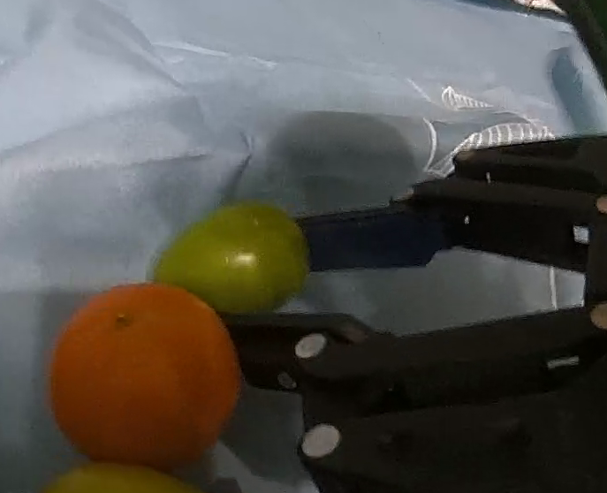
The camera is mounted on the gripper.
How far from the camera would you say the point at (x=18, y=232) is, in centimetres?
13.8 centimetres.
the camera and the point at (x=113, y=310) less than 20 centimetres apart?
Yes.
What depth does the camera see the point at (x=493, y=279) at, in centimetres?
22.0 centimetres.
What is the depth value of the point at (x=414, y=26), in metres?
0.398 metres.
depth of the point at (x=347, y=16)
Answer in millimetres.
371 millimetres.
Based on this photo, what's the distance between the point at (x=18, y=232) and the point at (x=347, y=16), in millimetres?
308 millimetres.
